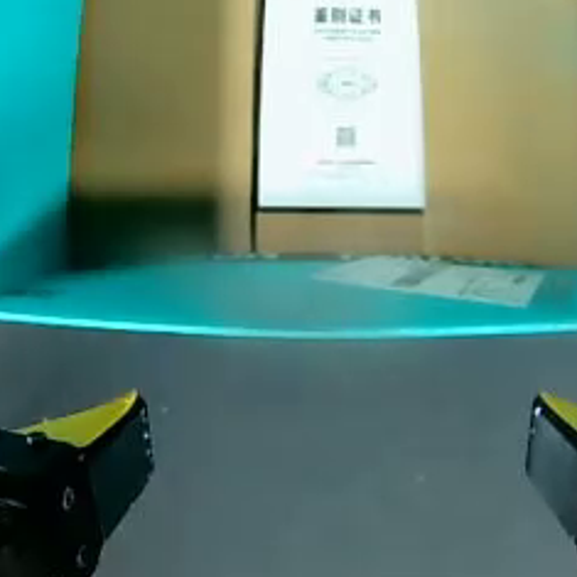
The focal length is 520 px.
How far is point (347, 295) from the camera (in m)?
0.240
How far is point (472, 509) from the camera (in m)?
0.353
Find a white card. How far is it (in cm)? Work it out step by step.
Pixel: (337, 57)
Endpoints: (261, 95), (421, 95)
Span in pixels = 421 - 261 = 160 px
Actual span ≈ 10.9 cm
Depth = focal length × actual span / span in pixels = 520 × 10.9 / 160 = 35.4 cm
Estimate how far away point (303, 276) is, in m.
0.286
